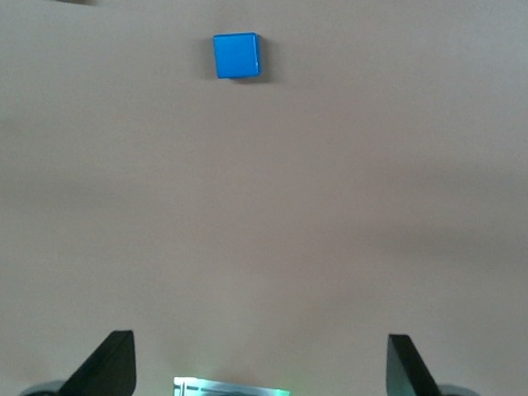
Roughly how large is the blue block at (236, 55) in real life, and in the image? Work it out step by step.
Physical size: about 5.4 cm
Edges: (214, 57), (259, 54)
Apparent size = sqrt((259 - 214)^2 + (57 - 54)^2) = 45 px
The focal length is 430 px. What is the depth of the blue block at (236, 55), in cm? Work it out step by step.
Depth = focal length * physical size / apparent size = 430 * 5.4 / 45 = 51.6 cm
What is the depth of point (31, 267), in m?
0.648
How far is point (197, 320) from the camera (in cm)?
67.5
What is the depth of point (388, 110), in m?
0.571
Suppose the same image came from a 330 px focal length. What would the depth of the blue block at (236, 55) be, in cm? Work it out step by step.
Depth = focal length * physical size / apparent size = 330 * 5.4 / 45 = 39.6 cm
